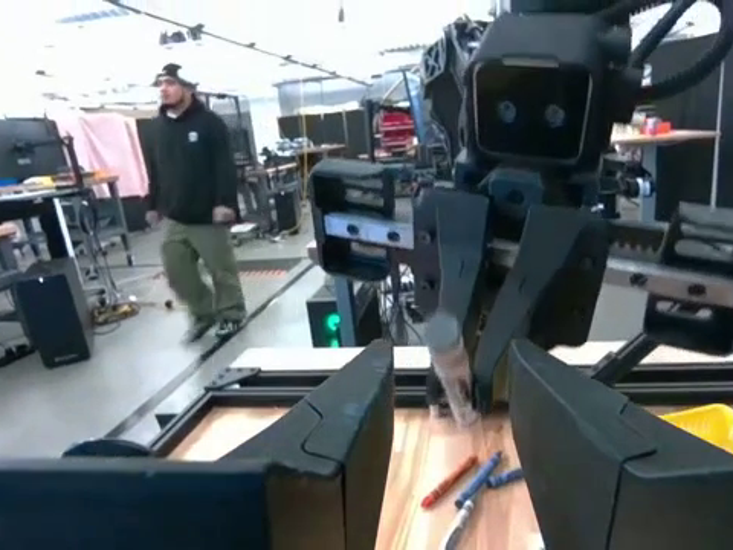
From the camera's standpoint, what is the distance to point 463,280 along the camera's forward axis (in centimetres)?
16.6

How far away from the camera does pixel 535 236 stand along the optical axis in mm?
169

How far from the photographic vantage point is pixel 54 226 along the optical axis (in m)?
3.918

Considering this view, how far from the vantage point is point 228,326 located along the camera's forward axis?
353.7cm

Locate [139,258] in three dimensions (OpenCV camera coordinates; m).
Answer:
(-2.477, -0.175, 5.668)

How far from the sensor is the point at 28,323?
3232 millimetres

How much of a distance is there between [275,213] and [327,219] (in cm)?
571.3

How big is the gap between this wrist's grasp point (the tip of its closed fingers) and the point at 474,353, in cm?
5.0

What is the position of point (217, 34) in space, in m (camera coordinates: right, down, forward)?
(-1.451, -2.366, 5.006)

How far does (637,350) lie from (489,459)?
21.9 centimetres

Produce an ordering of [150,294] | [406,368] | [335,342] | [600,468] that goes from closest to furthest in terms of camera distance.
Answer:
[600,468], [406,368], [335,342], [150,294]

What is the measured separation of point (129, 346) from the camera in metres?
3.457

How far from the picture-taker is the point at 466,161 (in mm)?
206

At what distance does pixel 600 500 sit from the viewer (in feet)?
0.205

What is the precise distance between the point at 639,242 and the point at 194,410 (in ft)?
2.042

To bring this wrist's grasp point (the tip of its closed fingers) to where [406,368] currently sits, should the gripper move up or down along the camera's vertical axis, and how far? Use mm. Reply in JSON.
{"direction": "down", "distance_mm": 115}

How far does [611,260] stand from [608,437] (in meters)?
0.141

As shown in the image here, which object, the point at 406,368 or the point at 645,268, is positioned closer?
the point at 645,268

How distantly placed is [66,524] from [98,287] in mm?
4825

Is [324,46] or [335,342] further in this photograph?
[324,46]

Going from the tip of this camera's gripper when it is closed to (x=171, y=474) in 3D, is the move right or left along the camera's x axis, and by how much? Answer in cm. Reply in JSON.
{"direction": "left", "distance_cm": 3.4}

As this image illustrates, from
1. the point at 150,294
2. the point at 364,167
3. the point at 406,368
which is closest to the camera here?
the point at 364,167

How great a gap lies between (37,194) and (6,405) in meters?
1.671

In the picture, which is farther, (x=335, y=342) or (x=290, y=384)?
(x=335, y=342)

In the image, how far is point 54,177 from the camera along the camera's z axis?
13.795ft

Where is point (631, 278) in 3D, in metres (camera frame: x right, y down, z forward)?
(0.101, 0.001, 0.181)

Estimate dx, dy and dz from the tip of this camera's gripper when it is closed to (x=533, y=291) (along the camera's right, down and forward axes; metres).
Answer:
(0.035, -0.015, 0.050)
